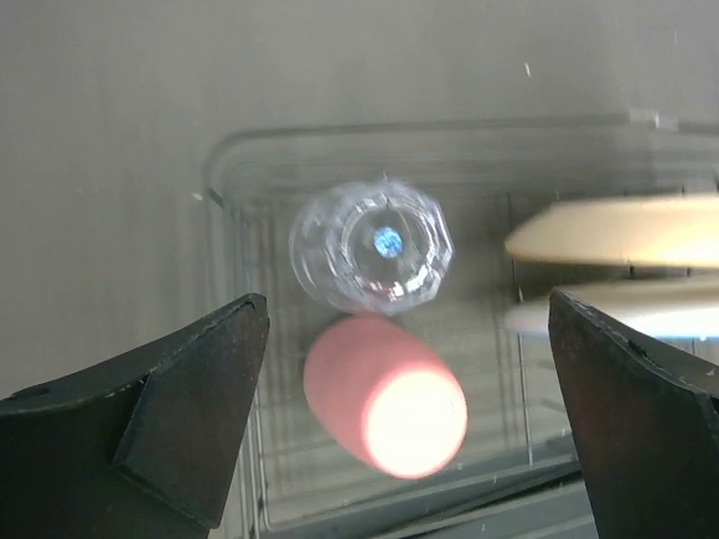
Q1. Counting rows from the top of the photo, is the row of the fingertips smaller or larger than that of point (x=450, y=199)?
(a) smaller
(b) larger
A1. b

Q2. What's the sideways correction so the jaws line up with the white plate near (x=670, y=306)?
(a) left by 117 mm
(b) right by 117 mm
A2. b

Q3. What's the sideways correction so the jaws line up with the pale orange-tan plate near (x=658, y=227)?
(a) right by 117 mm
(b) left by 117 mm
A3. a

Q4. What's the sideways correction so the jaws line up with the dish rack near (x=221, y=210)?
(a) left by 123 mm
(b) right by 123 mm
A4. a

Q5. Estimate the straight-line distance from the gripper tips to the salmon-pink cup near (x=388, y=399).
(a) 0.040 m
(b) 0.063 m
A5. b

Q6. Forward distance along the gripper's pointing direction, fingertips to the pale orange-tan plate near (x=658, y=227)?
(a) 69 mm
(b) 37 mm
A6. a

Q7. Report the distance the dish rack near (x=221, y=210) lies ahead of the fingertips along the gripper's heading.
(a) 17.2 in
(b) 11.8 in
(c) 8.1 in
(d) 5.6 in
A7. d

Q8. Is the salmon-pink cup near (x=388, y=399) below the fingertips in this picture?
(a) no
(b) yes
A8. b

